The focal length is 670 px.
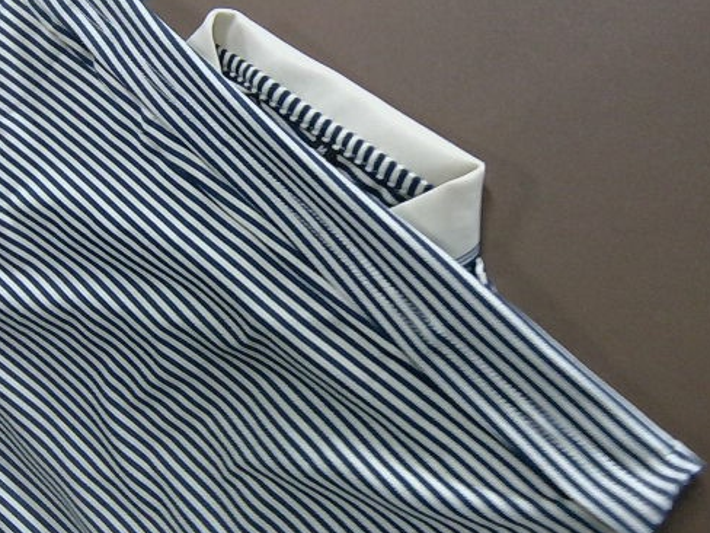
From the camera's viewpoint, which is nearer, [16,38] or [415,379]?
[415,379]

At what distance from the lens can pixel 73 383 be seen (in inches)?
14.76

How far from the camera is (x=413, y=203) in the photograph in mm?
311

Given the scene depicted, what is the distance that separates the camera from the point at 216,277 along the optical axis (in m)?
0.336

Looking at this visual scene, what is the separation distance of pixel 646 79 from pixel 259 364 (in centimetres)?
21.8

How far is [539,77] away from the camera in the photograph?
0.295m

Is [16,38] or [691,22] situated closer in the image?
[691,22]

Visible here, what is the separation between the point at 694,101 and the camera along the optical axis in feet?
0.893

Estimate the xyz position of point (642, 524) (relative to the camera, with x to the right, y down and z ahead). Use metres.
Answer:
(0.116, 0.105, 0.268)

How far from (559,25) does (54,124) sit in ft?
0.891

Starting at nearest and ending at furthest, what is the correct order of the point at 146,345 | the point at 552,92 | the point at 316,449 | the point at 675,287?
the point at 675,287, the point at 552,92, the point at 316,449, the point at 146,345

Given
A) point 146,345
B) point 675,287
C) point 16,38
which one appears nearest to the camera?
point 675,287

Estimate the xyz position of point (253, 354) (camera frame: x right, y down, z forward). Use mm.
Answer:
(-50, 44, 334)

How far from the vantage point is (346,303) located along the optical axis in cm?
32.0

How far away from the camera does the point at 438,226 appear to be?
0.306 meters

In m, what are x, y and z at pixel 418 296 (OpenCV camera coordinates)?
(0.029, 0.014, 0.306)

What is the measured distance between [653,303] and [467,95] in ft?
0.400

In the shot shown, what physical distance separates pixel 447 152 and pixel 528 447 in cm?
13.5

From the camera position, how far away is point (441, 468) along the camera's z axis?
11.80 inches

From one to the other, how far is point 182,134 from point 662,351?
25.0cm

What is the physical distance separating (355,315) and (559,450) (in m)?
0.108

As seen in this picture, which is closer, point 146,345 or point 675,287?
point 675,287

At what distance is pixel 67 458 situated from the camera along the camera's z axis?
374mm
